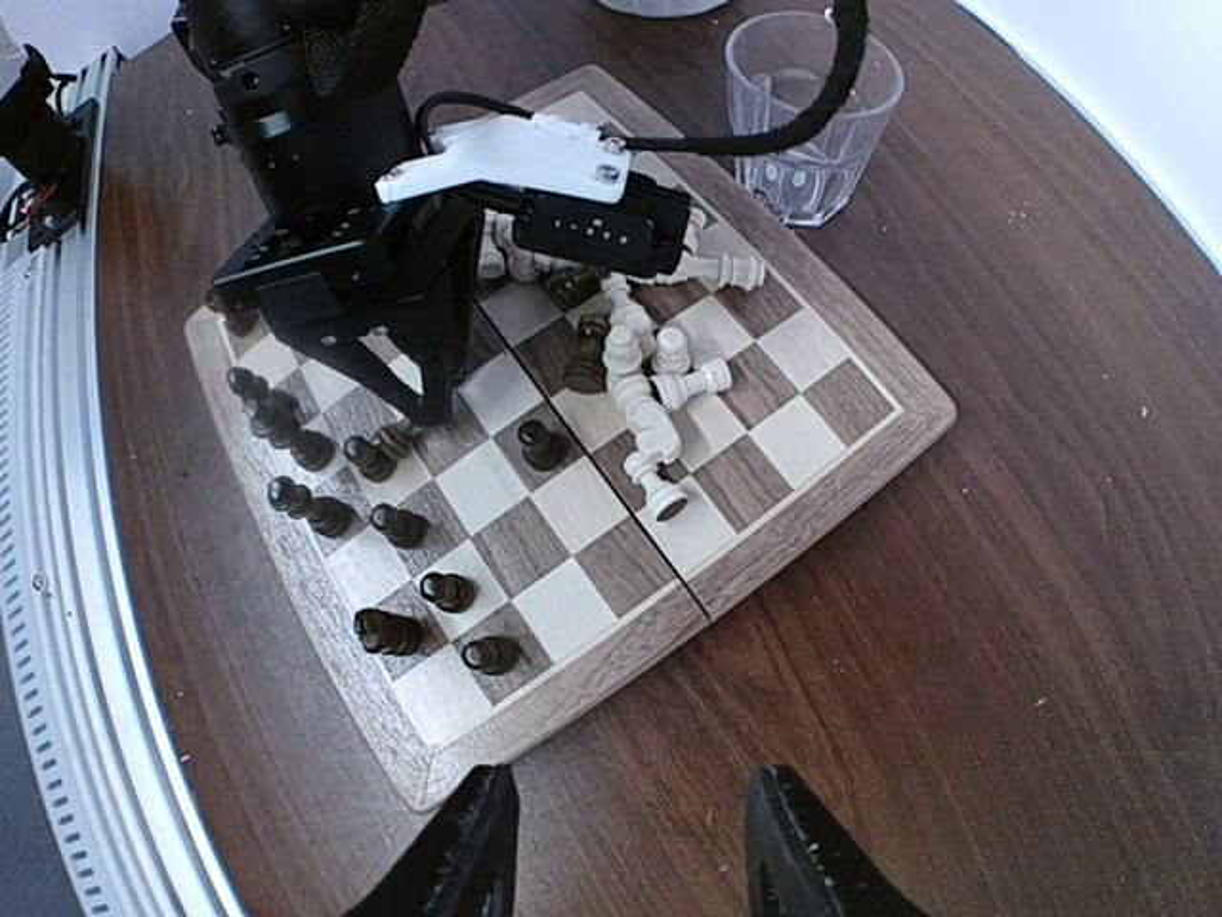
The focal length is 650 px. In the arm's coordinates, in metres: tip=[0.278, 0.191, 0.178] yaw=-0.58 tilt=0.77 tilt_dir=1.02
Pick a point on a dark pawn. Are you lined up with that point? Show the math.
Dark pawn: pixel (443, 591)
Going straight down, the gripper lands at: (646, 731)
Gap right in the picture ≈ -0.072 m
Gap up in the picture ≈ 0.053 m
Picture right, in the arm's axes = (cos(yaw), sin(yaw)) = (cos(-0.58), sin(-0.58)) = (0.836, -0.548)
Picture up, in the arm's axes = (-sin(yaw), cos(yaw)) = (0.548, 0.836)
Move = gap right × picture right + gap up × picture up = -0.072 × (0.836, -0.548) + 0.053 × (0.548, 0.836) = (-0.031, 0.084) m
Target = tip + move = (0.278, 0.191) + (-0.031, 0.084) = (0.247, 0.275) m
Distance to move = √((-0.031)² + 0.084²) = 0.090 m
Lined up (within 0.02 m)? 0.090 ≥ 0.02, so no
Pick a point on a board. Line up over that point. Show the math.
Board: pixel (600, 587)
Going straight down, the gripper lands at: (646, 731)
Gap right in the picture ≈ -0.016 m
Gap up in the picture ≈ 0.058 m
Picture right, in the arm's axes = (cos(yaw), sin(yaw)) = (cos(-0.58), sin(-0.58)) = (0.836, -0.548)
Picture up, in the arm's axes = (-sin(yaw), cos(yaw)) = (0.548, 0.836)
Move = gap right × picture right + gap up × picture up = -0.016 × (0.836, -0.548) + 0.058 × (0.548, 0.836) = (0.018, 0.057) m
Target = tip + move = (0.278, 0.191) + (0.018, 0.057) = (0.296, 0.248) m
Distance to move = √(0.018² + 0.057²) = 0.060 m
Lined up to begin with (within 0.02 m)? 0.060 ≥ 0.02, so no
